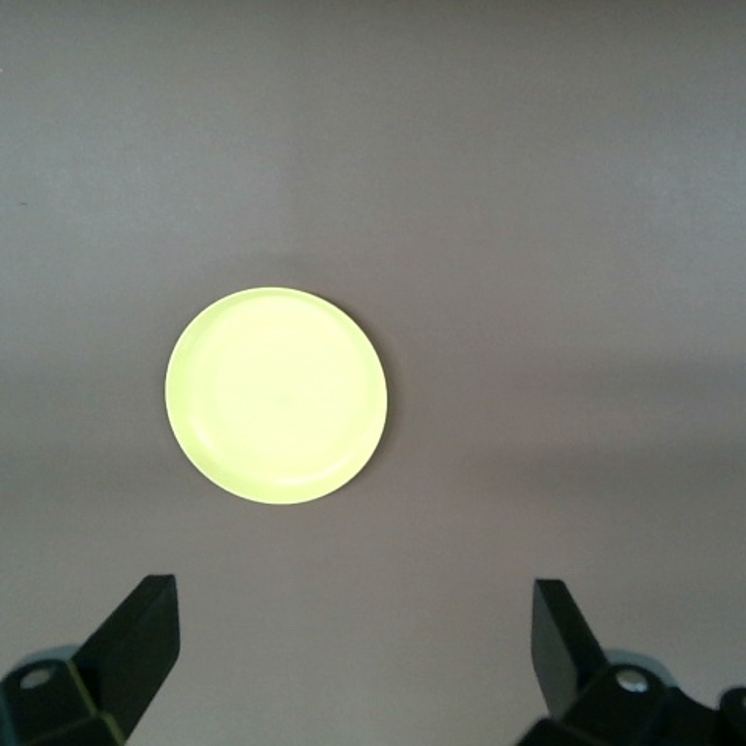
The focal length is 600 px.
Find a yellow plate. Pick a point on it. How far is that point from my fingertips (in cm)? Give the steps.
Where the fingertips would meet: pixel (362, 594), depth ≈ 16.4 cm
Yellow plate: pixel (275, 376), depth ≈ 51.2 cm
Forward = object depth − fingertip depth = 51.2 − 16.4 = 34.8 cm
Right of the fingertips ≈ -9.6 cm
Down from the fingertips ≈ -5.9 cm
Total distance = √(forward² + right² + down²) = √(34.8² + (-9.6)² + (-5.9)²) = 36.6 cm
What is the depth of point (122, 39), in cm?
47.0
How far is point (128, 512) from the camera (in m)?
0.542
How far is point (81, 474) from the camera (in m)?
0.537
